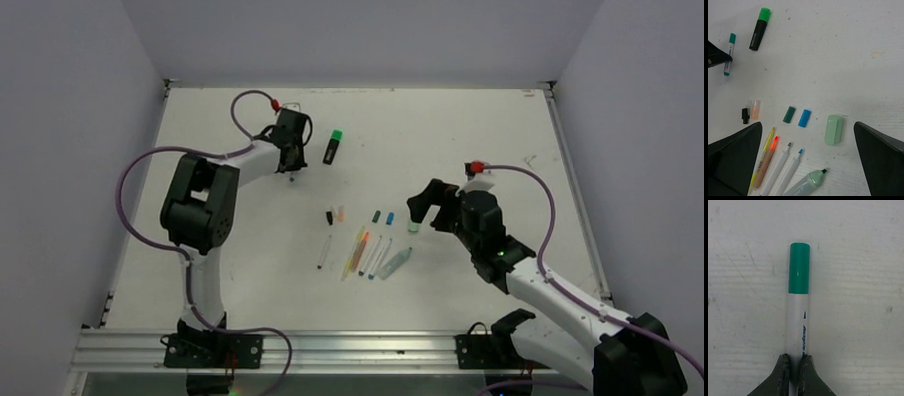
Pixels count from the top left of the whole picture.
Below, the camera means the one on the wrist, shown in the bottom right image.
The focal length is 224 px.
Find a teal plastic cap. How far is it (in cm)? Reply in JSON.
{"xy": [799, 268], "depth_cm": 13.0}
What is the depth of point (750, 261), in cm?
14.2
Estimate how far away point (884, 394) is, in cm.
15.6
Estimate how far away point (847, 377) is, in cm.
15.4
